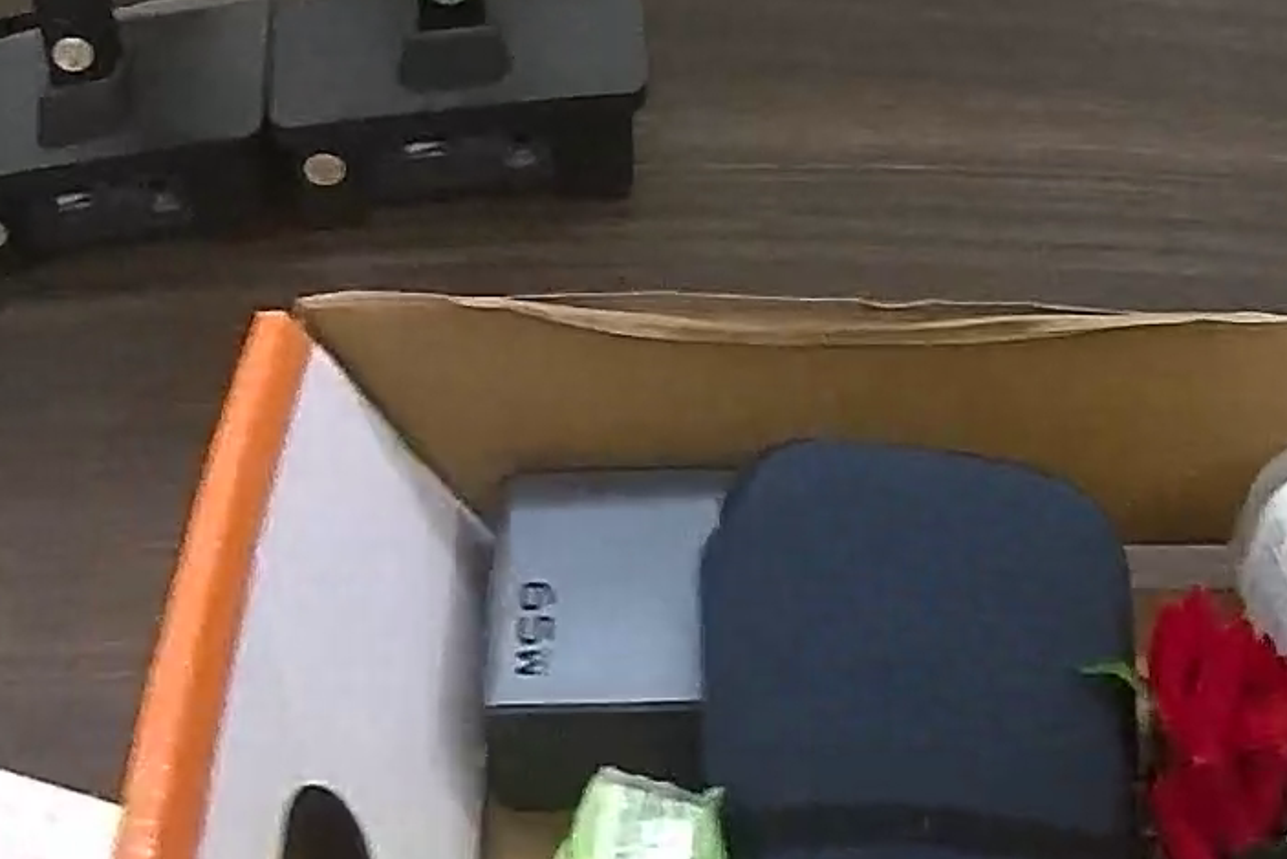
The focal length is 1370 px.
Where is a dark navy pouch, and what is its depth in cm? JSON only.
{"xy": [916, 647], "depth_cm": 19.7}
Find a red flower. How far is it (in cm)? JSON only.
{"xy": [1229, 720], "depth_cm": 20.2}
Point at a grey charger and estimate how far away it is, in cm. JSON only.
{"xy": [588, 627], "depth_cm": 22.2}
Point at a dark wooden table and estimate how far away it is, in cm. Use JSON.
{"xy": [1174, 96], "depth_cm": 41.7}
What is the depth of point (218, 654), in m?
0.173
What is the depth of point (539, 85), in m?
0.324
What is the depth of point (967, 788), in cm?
18.7
